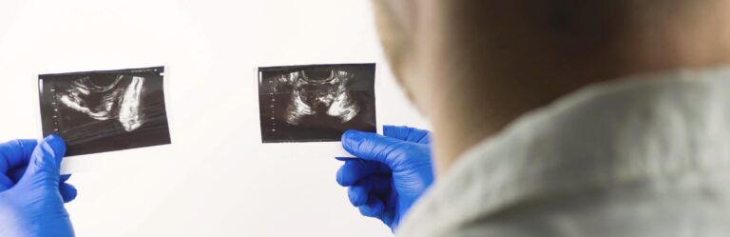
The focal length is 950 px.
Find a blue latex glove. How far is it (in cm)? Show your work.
Pixel: (387, 170)
Endpoints: (362, 213), (412, 128)
Apparent size = √((412 - 362)² + (213 - 128)²) = 99 px
Physical size ≈ 7.9 cm
Depth = focal length · physical size / apparent size = 950 · 7.9 / 99 = 75.8 cm
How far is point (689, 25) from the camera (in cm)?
39.2
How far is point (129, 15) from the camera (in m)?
0.738
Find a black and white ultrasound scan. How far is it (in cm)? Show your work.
Pixel: (105, 109)
Endpoints: (41, 108), (165, 111)
Apparent size = √((165 - 41)² + (111 - 108)²) = 124 px
Physical size ≈ 9.6 cm
Depth = focal length · physical size / apparent size = 950 · 9.6 / 124 = 73.5 cm
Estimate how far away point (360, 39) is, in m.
0.768
